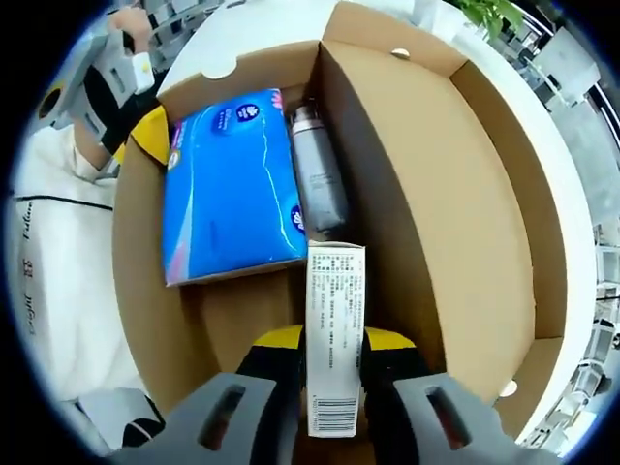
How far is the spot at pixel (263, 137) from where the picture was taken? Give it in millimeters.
116
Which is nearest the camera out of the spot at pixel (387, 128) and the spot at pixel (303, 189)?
spot at pixel (387, 128)
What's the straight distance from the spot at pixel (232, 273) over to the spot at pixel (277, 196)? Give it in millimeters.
53
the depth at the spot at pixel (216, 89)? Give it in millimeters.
109
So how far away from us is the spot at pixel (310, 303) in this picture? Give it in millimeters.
94
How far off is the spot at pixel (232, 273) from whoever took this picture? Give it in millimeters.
112
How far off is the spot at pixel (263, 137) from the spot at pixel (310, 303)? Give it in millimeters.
104
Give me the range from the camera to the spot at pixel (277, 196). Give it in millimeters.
110
